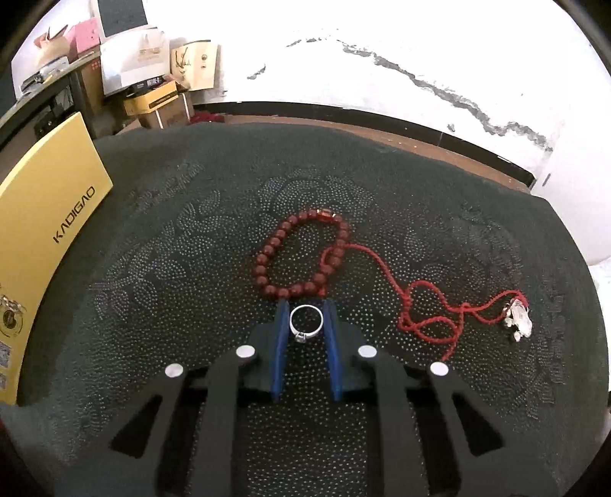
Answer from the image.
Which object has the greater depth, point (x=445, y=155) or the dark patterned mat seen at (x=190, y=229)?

point (x=445, y=155)

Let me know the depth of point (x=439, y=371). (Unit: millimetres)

~64 millimetres

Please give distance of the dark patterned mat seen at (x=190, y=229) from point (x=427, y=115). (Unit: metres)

~1.449 metres

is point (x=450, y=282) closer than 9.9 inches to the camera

yes

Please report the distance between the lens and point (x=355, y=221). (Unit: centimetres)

~17.6 centimetres

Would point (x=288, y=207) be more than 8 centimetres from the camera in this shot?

yes

